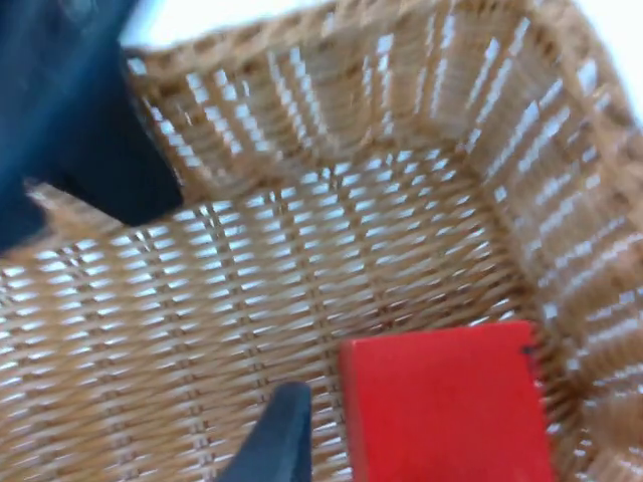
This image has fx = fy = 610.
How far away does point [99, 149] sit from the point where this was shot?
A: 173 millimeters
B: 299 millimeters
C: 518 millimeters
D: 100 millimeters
A
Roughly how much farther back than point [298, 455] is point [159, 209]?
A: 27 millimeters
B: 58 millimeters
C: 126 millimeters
C
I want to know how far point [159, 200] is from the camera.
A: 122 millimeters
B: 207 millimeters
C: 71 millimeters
B
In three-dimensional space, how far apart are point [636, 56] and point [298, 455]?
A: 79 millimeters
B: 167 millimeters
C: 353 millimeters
C
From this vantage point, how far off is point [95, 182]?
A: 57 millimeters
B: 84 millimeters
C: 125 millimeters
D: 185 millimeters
D
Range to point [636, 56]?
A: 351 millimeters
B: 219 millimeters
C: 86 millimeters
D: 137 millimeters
A
